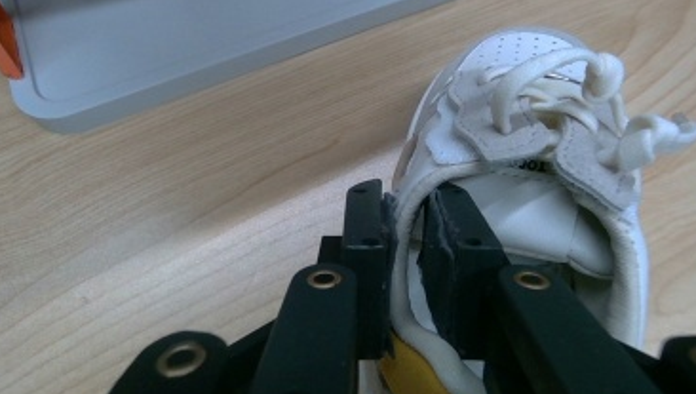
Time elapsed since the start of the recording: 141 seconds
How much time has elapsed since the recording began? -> A total of 141 seconds has elapsed since the recording began.
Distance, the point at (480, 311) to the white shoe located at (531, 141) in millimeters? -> Somewhere around 43 mm.
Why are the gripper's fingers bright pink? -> They are black, not pink.
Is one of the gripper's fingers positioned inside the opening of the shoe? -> Yes, one of the gripper's fingers is inside the shoe's opening.
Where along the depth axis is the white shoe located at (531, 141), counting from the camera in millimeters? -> Close to 95 mm.
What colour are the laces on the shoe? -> White or cream.
